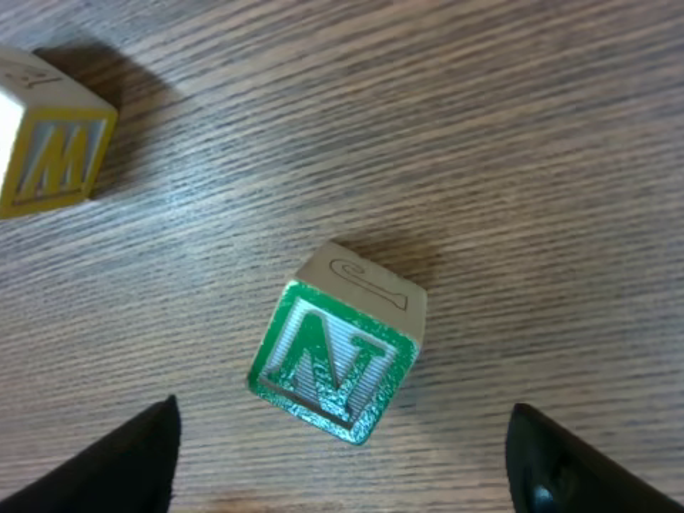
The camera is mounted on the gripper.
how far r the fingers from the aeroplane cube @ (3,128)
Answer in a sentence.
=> The aeroplane cube @ (3,128) is located 95 millimetres from the end effector's fingertips.
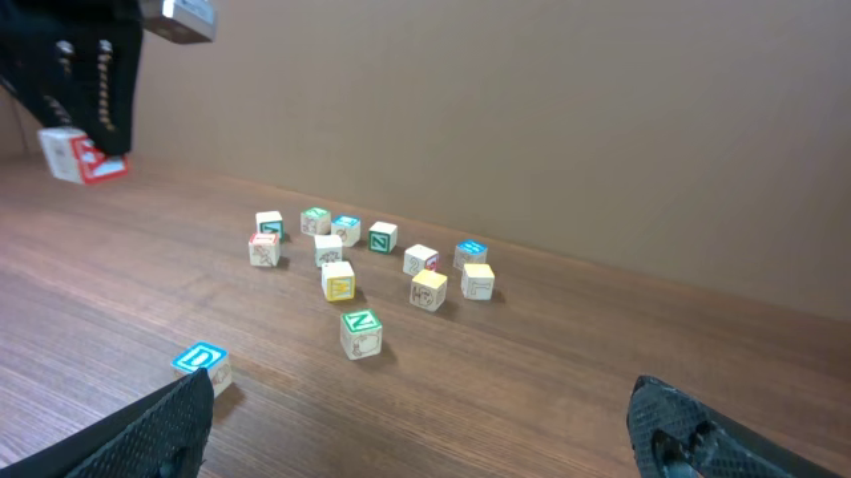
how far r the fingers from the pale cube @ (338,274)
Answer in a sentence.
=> The pale cube @ (338,274) is located 368 millimetres from the end effector's fingertips.
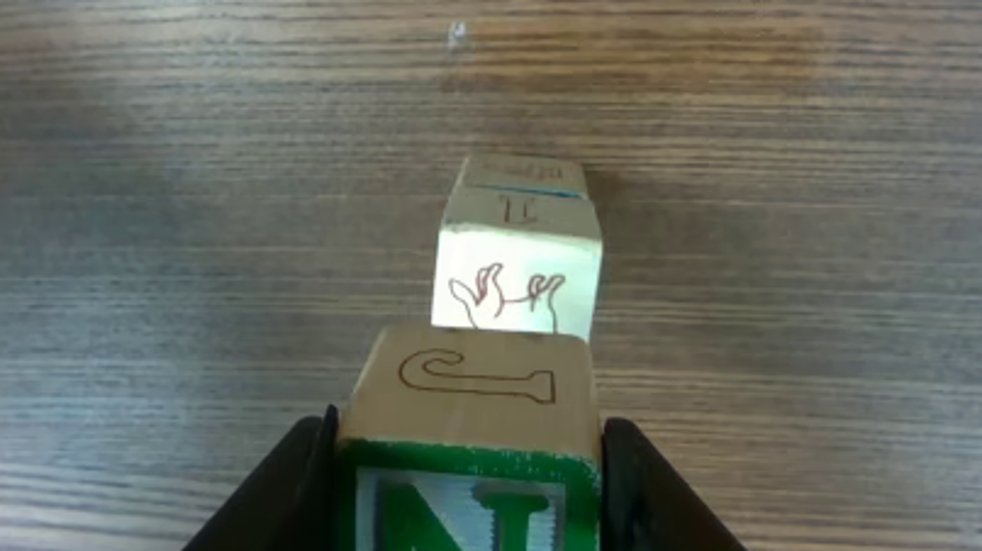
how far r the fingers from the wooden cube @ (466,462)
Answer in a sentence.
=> The wooden cube @ (466,462) is located 9 millimetres from the end effector's fingertips.
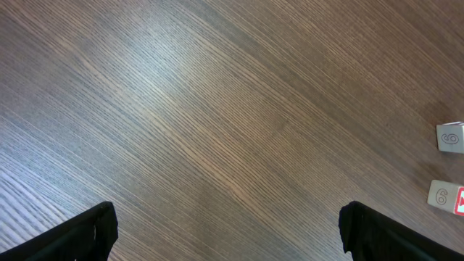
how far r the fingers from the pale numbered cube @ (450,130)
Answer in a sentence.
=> The pale numbered cube @ (450,130) is located 288 millimetres from the end effector's fingertips.
